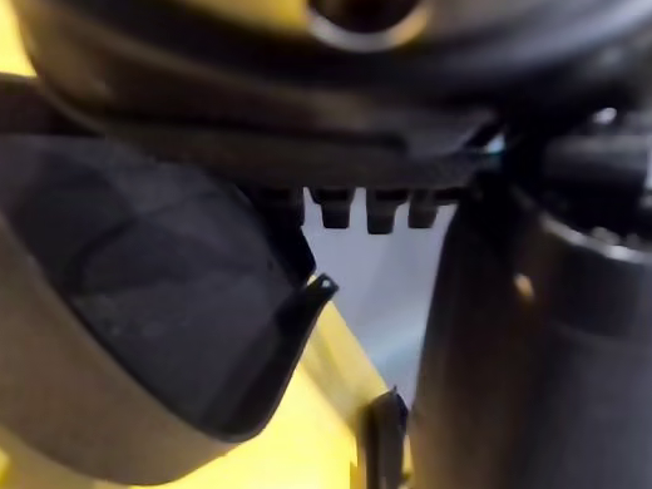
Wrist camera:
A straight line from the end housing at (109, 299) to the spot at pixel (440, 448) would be 109 millimeters long.
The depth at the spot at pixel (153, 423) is 103 millimeters.
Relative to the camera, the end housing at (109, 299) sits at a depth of 125 millimeters.
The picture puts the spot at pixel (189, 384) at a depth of 136 millimeters.
